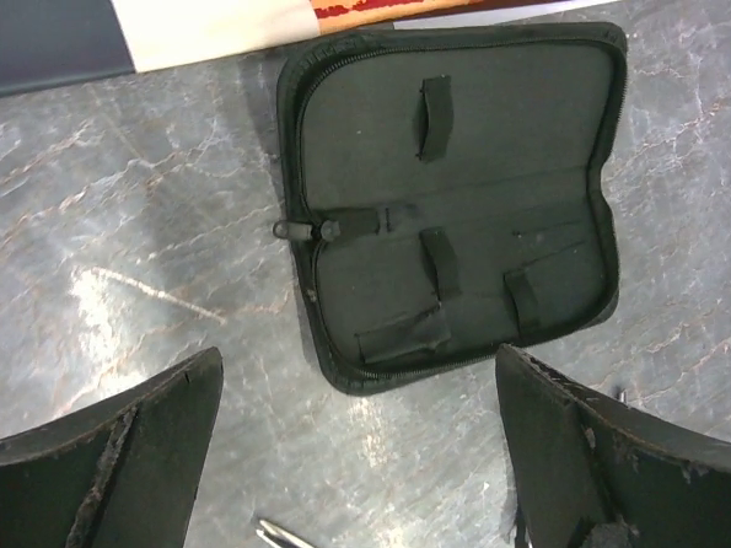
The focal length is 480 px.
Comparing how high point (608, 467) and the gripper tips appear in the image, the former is lower.
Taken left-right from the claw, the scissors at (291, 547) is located 4.2 cm to the left.
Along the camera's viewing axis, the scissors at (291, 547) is 29.4 cm out.
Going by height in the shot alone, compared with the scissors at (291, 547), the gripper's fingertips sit higher.
